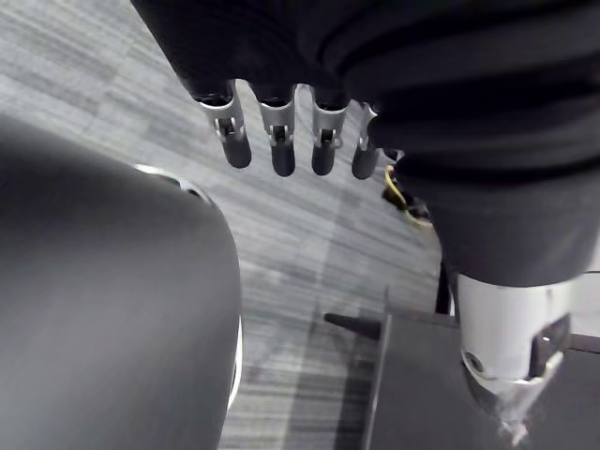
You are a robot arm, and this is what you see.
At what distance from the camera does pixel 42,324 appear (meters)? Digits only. 0.062
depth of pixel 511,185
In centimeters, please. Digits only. 5.6
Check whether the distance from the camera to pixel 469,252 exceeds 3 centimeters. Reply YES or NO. YES
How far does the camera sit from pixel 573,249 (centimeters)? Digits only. 6.4
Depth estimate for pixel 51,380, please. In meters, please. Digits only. 0.060
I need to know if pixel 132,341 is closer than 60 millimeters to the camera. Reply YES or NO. NO
